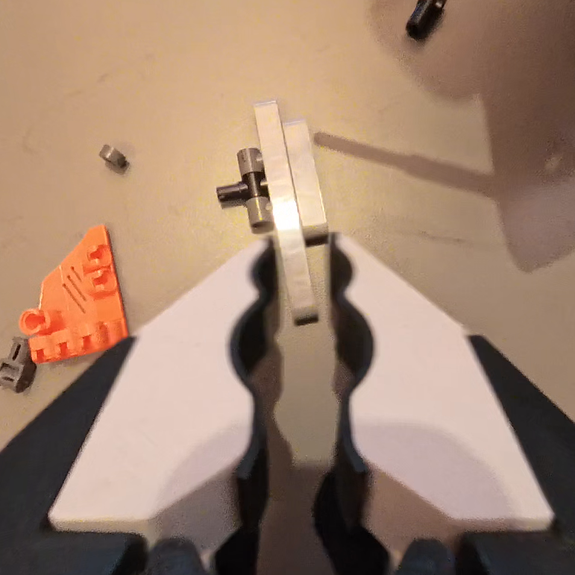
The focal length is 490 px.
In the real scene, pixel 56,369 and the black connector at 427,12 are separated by 165 mm, point to point.
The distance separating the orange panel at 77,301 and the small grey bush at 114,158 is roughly 46 mm.
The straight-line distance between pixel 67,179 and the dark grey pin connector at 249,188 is 60 mm.
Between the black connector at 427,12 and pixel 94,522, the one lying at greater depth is the black connector at 427,12.
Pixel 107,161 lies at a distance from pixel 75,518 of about 125 mm.
